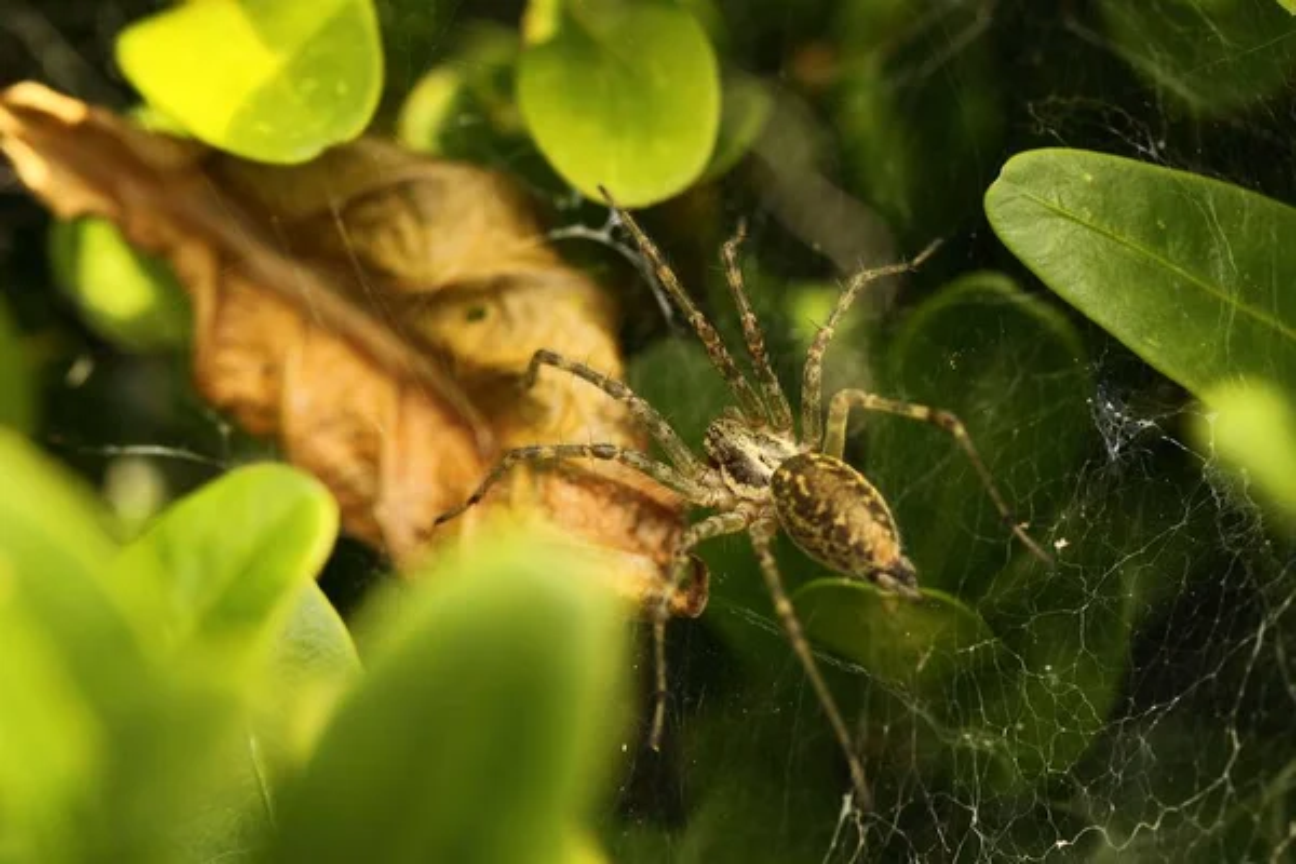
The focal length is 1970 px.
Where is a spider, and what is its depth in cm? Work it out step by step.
Position in the image: (765, 469)
Edge pixels: (601, 189), (869, 806)
Apparent size = √((869 - 601)² + (806 - 189)²) = 673 px
True size ≈ 4.8 cm
Distance = focal length · true size / apparent size = 1970 · 4.8 / 673 = 14.1 cm
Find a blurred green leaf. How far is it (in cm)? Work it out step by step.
Position in the image: (999, 411)
Edge pixels: (951, 592), (1007, 277)
Apparent size = √((1007 - 951)² + (592 - 277)²) = 320 px
True size ≈ 2.1 cm
Distance = focal length · true size / apparent size = 1970 · 2.1 / 320 = 12.9 cm
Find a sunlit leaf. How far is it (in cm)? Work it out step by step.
Position in the image: (238, 554)
Edge pixels: (165, 618), (320, 484)
Apparent size = √((320 - 165)² + (618 - 484)²) = 205 px
True size ≈ 1.0 cm
Distance = focal length · true size / apparent size = 1970 · 1.0 / 205 = 9.6 cm
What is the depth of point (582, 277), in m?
0.146
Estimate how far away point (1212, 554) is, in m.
0.113
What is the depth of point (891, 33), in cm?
14.3
